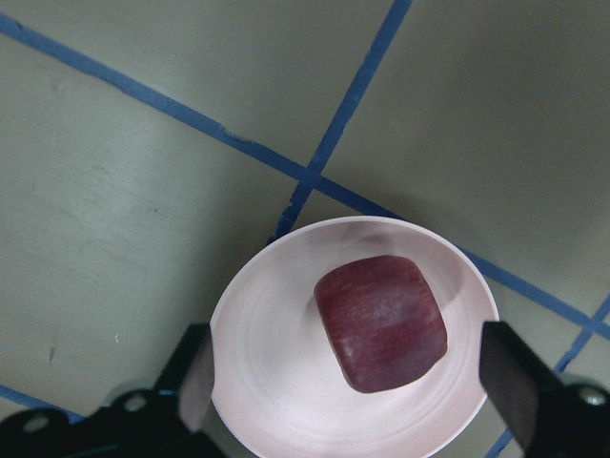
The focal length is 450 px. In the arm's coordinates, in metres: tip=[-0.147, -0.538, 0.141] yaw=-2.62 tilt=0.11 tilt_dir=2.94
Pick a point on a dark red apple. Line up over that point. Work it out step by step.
Dark red apple: at (377, 307)
Going straight down, the gripper lands at: (319, 235)
Error right in the image ≈ 0.028 m
Error up in the image ≈ -0.027 m
Image right, in the arm's axes = (cos(yaw), sin(yaw)) = (cos(-2.62), sin(-2.62)) = (-0.867, -0.498)
Image up, in the arm's axes = (-sin(yaw), cos(yaw)) = (0.498, -0.867)
Move = error right * image right + error up * image up = 0.028 * (-0.867, -0.498) + (-0.027) * (0.498, -0.867) = (-0.038, 0.009) m
Goal = tip + move = (-0.147, -0.538) + (-0.038, 0.009) = (-0.185, -0.529) m
Distance to move = sqrt((-0.038)^2 + 0.009^2) = 0.039 m
Lined up before the move (within 0.02 m)? 0.039 >= 0.02, so no
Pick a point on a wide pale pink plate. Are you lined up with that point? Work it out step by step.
Wide pale pink plate: at (282, 396)
Going straight down, the gripper lands at: (319, 235)
Error right in the image ≈ -0.027 m
Error up in the image ≈ -0.127 m
Image right, in the arm's axes = (cos(yaw), sin(yaw)) = (cos(-2.62), sin(-2.62)) = (-0.867, -0.498)
Image up, in the arm's axes = (-sin(yaw), cos(yaw)) = (0.498, -0.867)
Move = error right * image right + error up * image up = -0.027 * (-0.867, -0.498) + (-0.127) * (0.498, -0.867) = (-0.040, 0.124) m
Goal = tip + move = (-0.147, -0.538) + (-0.040, 0.124) = (-0.187, -0.414) m
Distance to move = sqrt((-0.040)^2 + 0.124^2) = 0.130 m
Lined up (within 0.02 m)? 0.130 >= 0.02, so no
